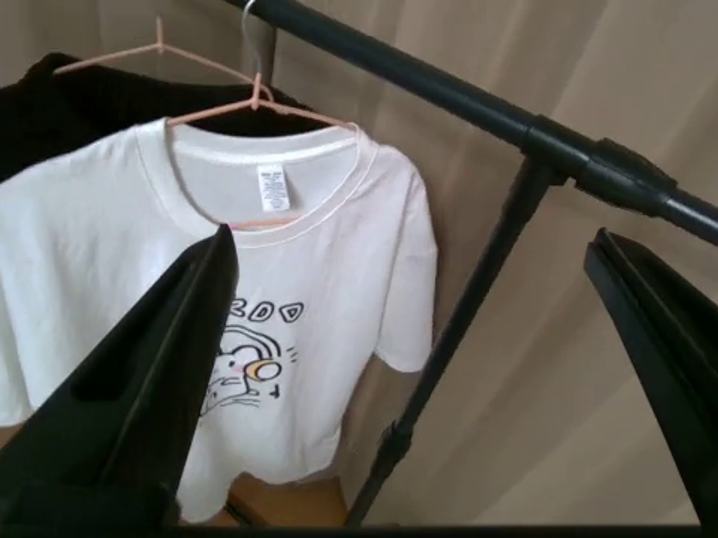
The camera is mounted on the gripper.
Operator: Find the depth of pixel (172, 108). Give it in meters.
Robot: 0.525 meters.
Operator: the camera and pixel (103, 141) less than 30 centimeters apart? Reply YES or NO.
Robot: NO.
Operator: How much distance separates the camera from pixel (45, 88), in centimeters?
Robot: 48.2 centimeters.
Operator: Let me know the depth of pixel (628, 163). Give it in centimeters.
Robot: 27.1 centimeters.
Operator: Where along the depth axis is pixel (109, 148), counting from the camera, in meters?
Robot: 0.485 meters.
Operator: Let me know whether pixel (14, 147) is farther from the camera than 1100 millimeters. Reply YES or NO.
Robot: NO.
